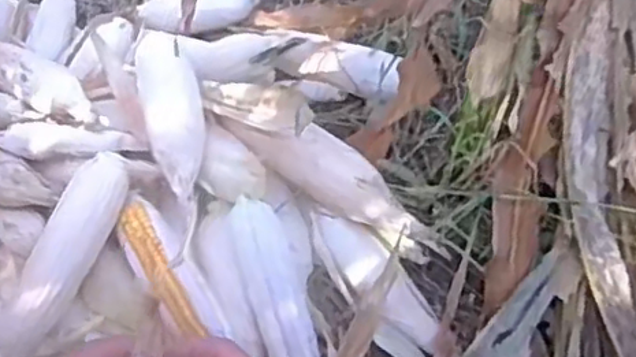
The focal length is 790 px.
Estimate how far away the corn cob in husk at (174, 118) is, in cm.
87.2
